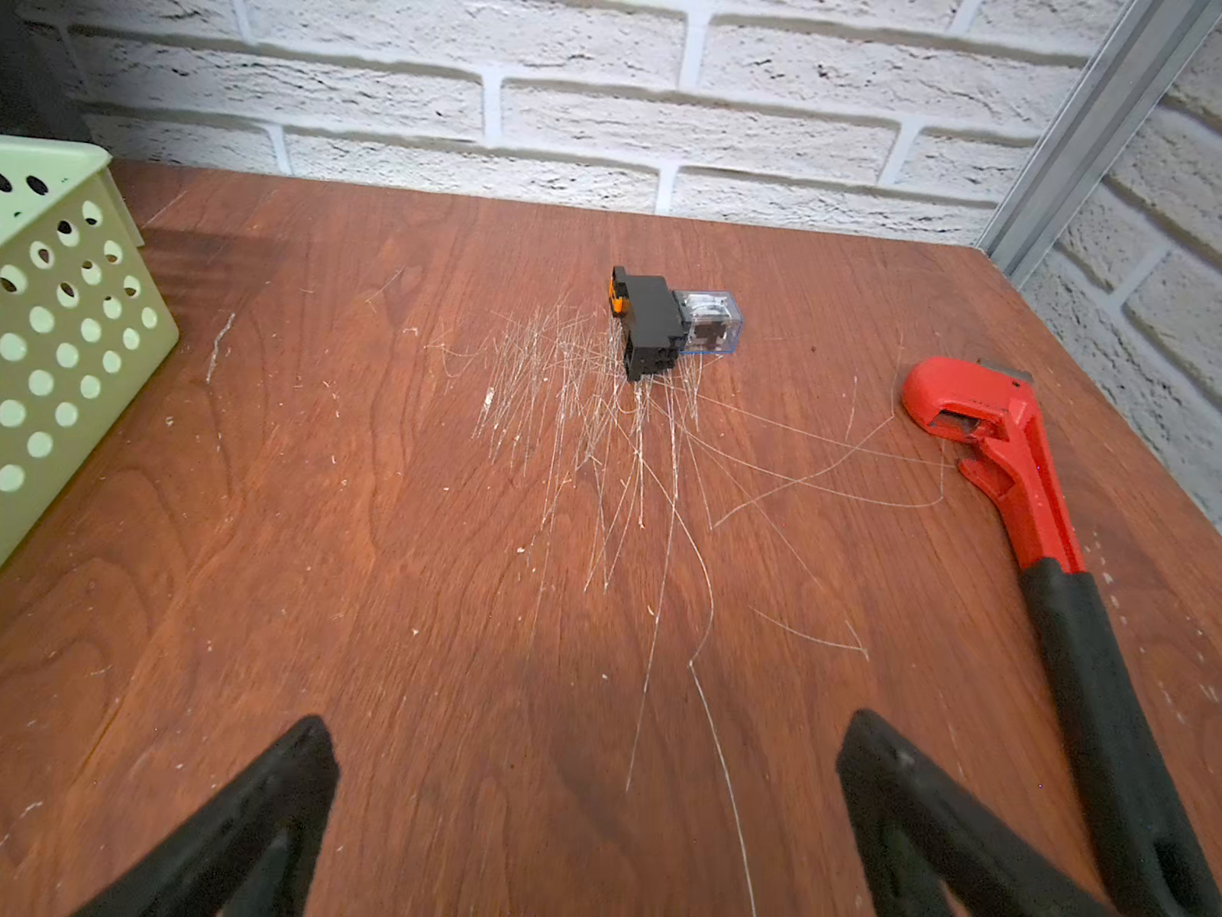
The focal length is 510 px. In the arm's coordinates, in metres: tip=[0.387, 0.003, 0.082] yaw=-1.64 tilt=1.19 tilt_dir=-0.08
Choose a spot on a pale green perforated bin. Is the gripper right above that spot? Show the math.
Pale green perforated bin: at (27, 322)
Where the gripper would land: (589, 818)
Error right in the image ≈ -0.215 m
Error up in the image ≈ 0.133 m
Image right, in the arm's axes = (cos(yaw), sin(yaw)) = (cos(-1.64), sin(-1.64)) = (-0.069, -0.998)
Image up, in the arm's axes = (-sin(yaw), cos(yaw)) = (0.998, -0.069)
Move = error right × image right + error up × image up = -0.215 × (-0.069, -0.998) + 0.133 × (0.998, -0.069) = (0.148, 0.205) m
Goal = tip + move = (0.387, 0.003) + (0.148, 0.205) = (0.535, 0.208) m
Distance to move = √(0.148² + 0.205²) = 0.253 m
Lined up (within 0.02 m)? 0.253 ≥ 0.02, so no
